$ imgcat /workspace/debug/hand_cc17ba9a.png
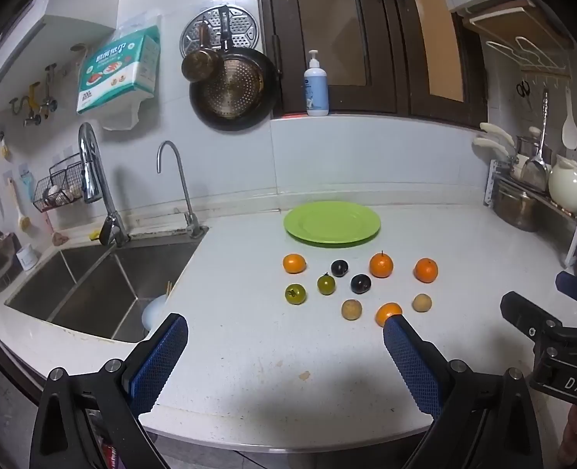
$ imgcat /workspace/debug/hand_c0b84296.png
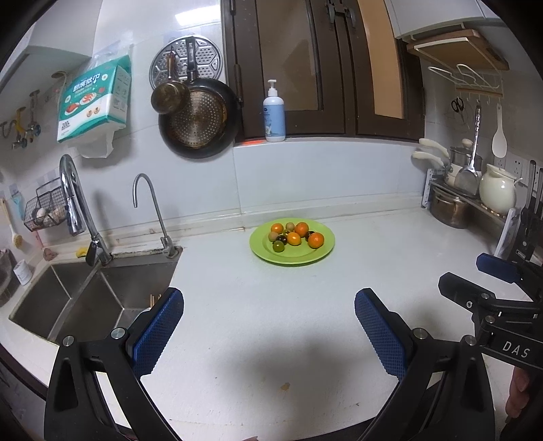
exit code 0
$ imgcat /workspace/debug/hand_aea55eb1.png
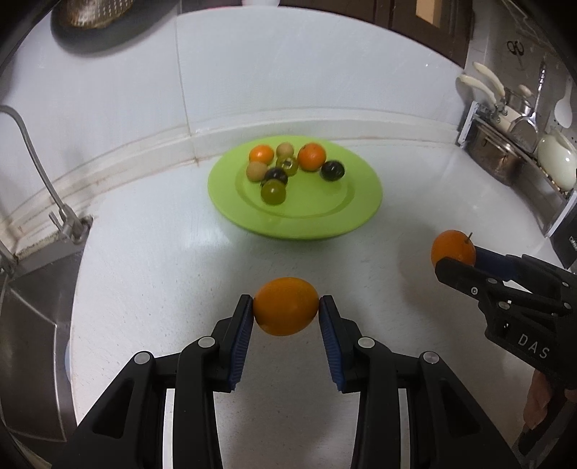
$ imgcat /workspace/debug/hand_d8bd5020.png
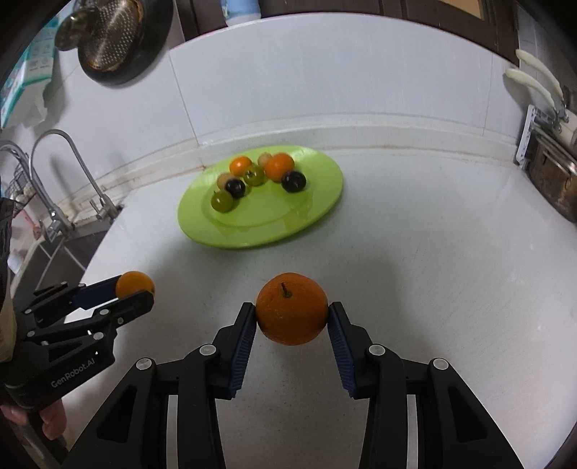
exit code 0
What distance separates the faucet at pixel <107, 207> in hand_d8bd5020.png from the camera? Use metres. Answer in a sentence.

I'd say 0.339 m.

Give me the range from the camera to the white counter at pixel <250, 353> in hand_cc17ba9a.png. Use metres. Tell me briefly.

Depth: 0.258 m.

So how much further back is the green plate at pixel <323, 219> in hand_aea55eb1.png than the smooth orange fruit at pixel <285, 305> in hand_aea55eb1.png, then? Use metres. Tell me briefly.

0.124 m, approximately.

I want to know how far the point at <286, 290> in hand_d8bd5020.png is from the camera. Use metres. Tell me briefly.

0.106 m, roughly.

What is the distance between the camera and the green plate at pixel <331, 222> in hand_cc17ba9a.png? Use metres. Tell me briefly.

0.550 m.

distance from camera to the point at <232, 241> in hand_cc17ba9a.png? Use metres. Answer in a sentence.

It's about 0.519 m away.

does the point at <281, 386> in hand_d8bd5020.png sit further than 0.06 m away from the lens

yep

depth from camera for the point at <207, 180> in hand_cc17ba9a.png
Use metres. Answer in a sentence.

It's about 0.628 m away.

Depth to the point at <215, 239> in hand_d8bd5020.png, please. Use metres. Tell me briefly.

Roughly 0.222 m.

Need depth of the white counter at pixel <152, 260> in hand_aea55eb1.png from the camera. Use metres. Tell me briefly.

0.203 m, roughly.

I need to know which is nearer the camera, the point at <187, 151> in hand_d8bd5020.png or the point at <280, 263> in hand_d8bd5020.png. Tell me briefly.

Looks like the point at <280, 263> in hand_d8bd5020.png.

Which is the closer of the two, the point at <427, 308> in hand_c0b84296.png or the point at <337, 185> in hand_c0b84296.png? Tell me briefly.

the point at <427, 308> in hand_c0b84296.png

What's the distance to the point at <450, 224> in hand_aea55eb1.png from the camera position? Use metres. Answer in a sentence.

The depth is 0.253 m.

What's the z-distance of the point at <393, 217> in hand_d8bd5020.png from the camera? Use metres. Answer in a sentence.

The depth is 0.231 m.

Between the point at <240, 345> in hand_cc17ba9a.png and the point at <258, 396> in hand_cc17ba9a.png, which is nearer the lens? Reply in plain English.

The point at <258, 396> in hand_cc17ba9a.png, by the look of it.

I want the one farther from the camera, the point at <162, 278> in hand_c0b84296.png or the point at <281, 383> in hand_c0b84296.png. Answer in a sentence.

The farther one is the point at <162, 278> in hand_c0b84296.png.

